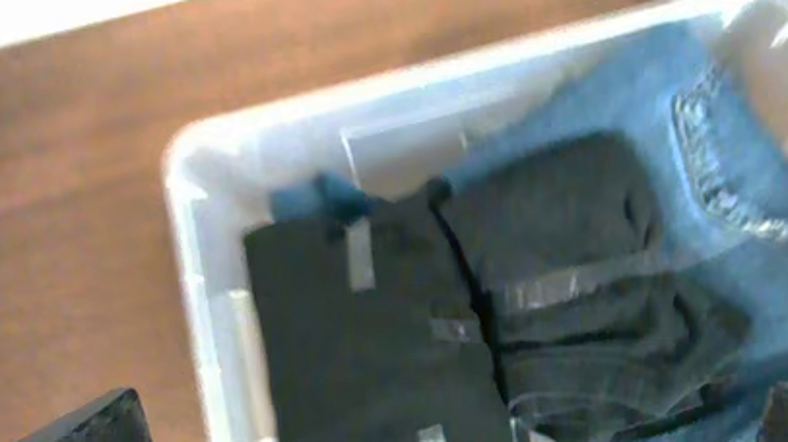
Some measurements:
Seen from the wrist camera, the container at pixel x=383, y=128 is offset from the fingertips by 2.0 inches left.
For the fingers to line up with the garment at pixel x=383, y=382, the hand should shift 1.6 inches left.
Measured along the approach axis, the fingertips are short of the denim at pixel x=754, y=243 by 9.1 inches.
The side of the gripper that the denim at pixel x=754, y=243 is on is the right.
